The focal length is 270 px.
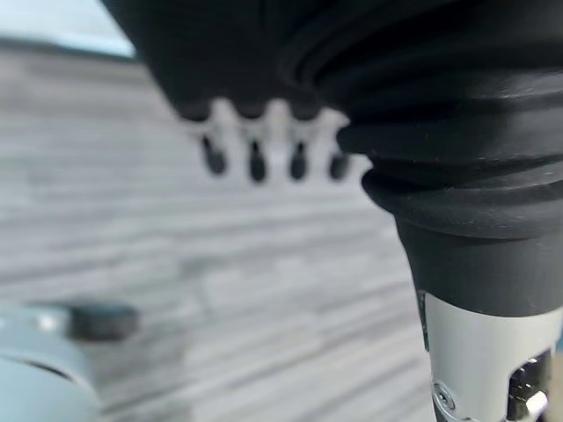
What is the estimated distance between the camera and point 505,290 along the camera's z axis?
0.285 feet

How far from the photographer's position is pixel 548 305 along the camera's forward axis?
87mm

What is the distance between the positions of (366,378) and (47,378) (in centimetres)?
64.8

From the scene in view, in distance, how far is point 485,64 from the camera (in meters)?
0.06

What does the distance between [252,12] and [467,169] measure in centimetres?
8.2

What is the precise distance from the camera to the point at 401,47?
0.212 feet

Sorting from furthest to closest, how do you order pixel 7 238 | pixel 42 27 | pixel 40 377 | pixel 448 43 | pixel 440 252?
pixel 42 27 → pixel 7 238 → pixel 40 377 → pixel 440 252 → pixel 448 43

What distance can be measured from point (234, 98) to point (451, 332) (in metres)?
0.12

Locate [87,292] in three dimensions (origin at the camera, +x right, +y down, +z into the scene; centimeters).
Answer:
(-35.2, 11.5, 48.6)

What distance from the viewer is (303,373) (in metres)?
0.62

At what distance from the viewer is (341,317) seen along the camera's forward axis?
680 mm

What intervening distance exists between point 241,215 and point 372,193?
54.4 centimetres

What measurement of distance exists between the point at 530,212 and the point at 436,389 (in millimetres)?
91

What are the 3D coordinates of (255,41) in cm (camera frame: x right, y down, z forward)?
(-1.3, -7.7, 11.5)

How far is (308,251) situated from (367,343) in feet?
0.91

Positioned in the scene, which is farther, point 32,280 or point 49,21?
point 49,21

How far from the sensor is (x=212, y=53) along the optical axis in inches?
4.84

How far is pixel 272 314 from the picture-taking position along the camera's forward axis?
1.997 feet

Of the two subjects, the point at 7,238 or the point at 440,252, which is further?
the point at 7,238

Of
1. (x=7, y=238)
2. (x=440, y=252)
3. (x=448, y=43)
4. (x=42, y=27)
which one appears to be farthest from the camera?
(x=42, y=27)

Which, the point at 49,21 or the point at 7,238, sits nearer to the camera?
the point at 7,238

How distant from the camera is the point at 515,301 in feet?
0.29

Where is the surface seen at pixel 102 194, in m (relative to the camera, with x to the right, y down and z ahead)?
(-0.349, -0.060, 0.521)
